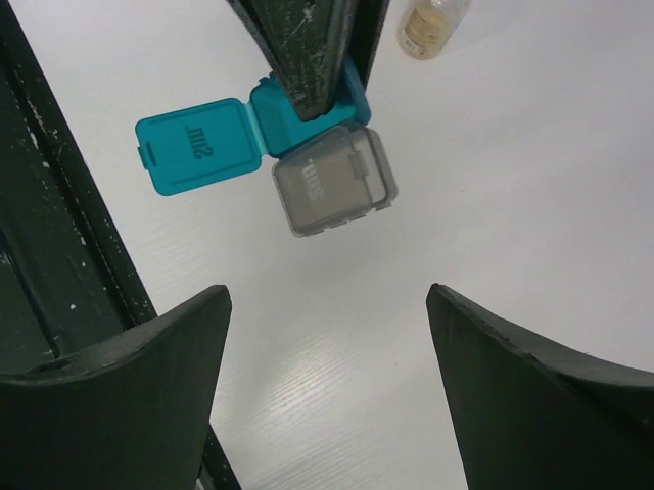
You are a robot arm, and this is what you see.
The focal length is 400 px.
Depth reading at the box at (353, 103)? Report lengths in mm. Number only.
133

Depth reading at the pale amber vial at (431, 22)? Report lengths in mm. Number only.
353

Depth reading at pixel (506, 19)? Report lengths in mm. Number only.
422

